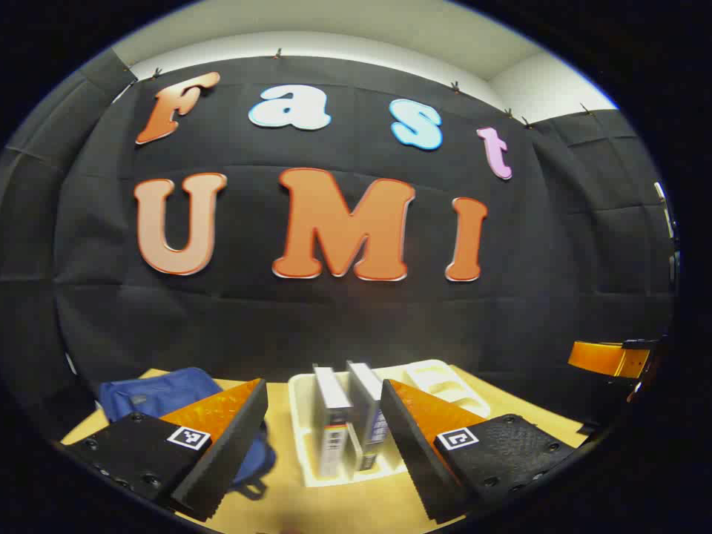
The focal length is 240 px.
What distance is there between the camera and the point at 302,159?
1.981ft

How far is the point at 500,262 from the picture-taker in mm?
852

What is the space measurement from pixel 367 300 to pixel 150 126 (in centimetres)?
105.0

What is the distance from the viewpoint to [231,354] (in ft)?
1.987

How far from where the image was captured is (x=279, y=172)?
588 mm

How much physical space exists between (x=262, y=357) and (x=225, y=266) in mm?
333

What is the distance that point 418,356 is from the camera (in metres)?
0.794

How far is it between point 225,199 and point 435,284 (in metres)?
0.715

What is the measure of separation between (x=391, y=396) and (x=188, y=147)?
830 mm

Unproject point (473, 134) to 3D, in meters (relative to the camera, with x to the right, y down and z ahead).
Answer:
(0.544, -0.651, 0.798)

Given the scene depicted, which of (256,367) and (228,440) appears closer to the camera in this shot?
(228,440)

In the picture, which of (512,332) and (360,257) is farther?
(512,332)

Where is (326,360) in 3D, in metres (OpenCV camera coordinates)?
(-0.086, 0.340, 0.698)

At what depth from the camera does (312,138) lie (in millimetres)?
610

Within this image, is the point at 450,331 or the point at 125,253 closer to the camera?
the point at 125,253

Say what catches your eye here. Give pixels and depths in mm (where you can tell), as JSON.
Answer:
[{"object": "white bookshelf rack", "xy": [442, 382]}, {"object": "blue schoolbag", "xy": [160, 397], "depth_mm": 317}, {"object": "wooden table", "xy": [340, 504]}]

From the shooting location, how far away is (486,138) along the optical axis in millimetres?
823

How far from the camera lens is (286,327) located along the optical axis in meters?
0.646
